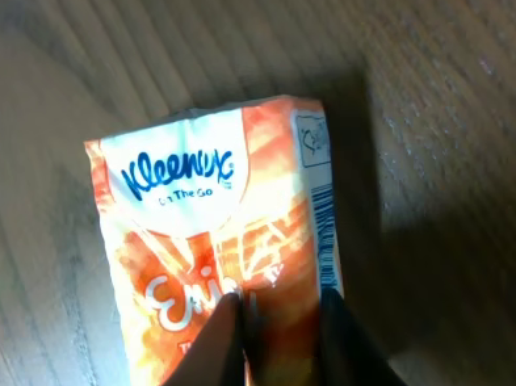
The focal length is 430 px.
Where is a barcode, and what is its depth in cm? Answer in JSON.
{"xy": [322, 193], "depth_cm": 9.0}
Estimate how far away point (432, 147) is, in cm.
9.6
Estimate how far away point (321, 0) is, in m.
0.103
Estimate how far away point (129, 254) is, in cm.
9.8
